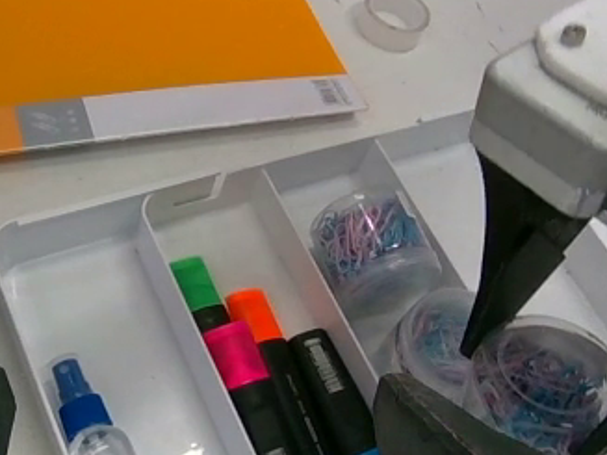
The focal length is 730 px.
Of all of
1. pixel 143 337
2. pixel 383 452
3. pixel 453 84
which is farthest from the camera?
pixel 453 84

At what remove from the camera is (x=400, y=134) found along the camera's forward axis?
0.48m

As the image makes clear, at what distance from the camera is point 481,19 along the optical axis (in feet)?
2.05

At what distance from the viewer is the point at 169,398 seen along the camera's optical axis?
372mm

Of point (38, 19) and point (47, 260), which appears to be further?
point (38, 19)

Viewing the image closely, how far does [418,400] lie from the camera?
12.3 cm

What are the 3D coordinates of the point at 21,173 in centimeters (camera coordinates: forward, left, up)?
(42.3, 16.8, 3.3)

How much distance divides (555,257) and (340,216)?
129 mm

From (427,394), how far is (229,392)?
240 mm

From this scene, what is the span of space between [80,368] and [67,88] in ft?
0.63

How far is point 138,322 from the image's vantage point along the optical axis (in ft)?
1.28

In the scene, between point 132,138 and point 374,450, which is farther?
point 132,138

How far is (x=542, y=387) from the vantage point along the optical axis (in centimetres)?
31.0

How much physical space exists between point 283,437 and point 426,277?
4.50 inches

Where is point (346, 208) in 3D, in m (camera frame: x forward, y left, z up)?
(0.410, -0.023, 0.009)

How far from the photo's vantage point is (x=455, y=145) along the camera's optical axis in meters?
0.53

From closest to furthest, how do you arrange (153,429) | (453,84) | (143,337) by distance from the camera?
(153,429)
(143,337)
(453,84)

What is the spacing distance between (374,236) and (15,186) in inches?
8.22

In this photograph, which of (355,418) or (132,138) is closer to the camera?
(355,418)

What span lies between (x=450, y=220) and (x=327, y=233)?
0.375 ft

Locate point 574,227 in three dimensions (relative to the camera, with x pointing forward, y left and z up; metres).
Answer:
(0.309, -0.108, -0.001)

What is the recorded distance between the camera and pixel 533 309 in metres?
0.47

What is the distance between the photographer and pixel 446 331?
0.38 meters
